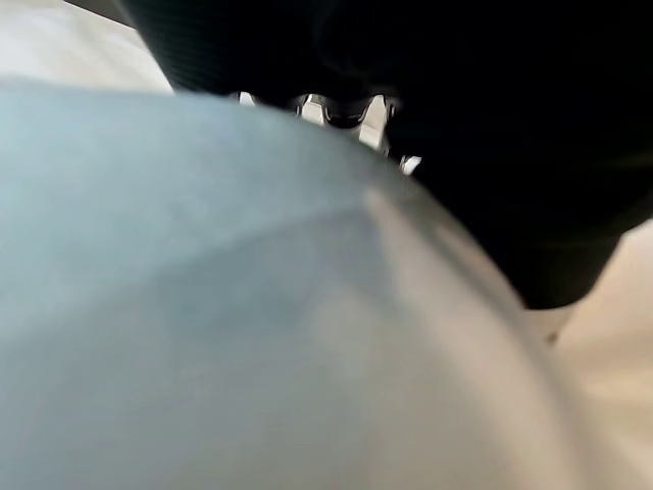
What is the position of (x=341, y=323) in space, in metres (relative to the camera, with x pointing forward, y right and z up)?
(0.084, 0.002, -0.016)

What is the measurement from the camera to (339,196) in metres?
0.099

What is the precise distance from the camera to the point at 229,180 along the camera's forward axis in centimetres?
9.9

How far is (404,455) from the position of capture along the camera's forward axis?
0.073 m

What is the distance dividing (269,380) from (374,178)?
0.066 metres

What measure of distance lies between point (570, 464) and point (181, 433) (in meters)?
0.106

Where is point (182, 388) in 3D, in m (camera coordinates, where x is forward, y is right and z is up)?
(0.072, -0.034, -0.028)

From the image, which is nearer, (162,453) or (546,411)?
(162,453)

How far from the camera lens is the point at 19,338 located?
0.241 feet

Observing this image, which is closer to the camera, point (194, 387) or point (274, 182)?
point (194, 387)

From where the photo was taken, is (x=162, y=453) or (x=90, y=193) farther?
(x=90, y=193)

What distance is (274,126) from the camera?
0.106 m

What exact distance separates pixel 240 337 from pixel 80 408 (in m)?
0.036

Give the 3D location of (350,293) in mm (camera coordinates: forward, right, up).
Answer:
(88, 5, -8)

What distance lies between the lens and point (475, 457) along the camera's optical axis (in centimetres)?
7.7

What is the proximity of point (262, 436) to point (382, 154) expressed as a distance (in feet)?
0.284

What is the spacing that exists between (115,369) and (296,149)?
3.08 inches

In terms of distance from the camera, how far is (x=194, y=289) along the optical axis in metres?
0.083

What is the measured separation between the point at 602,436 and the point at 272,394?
0.168 meters

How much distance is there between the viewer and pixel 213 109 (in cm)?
10.6

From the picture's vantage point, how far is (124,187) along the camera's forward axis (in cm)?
9.5
